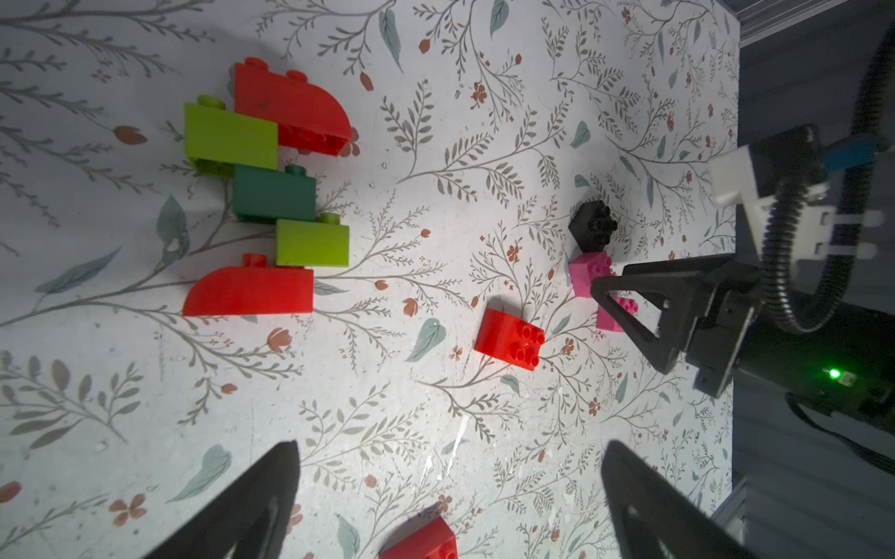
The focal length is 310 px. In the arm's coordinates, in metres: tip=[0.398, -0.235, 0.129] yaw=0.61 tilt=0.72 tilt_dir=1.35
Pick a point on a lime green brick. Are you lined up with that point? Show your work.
Lime green brick: at (312, 243)
Where the gripper would land if it went straight down: (346, 369)
Gap right in the image ≈ -0.025 m
Gap up in the image ≈ 0.066 m
Image right, in the arm's axes = (cos(yaw), sin(yaw)) = (cos(0.61), sin(0.61)) = (0.820, 0.573)
Image up, in the arm's axes = (-sin(yaw), cos(yaw)) = (-0.573, 0.820)
Move = gap right * image right + gap up * image up = -0.025 * (0.820, 0.573) + 0.066 * (-0.573, 0.820) = (-0.058, 0.040) m
New position = tip + move = (0.398, -0.235) + (-0.058, 0.040) = (0.340, -0.195) m
Length of the move = sqrt((-0.058)^2 + 0.040^2) = 0.070 m
Lined up (within 0.02 m)? 0.070 >= 0.02, so no
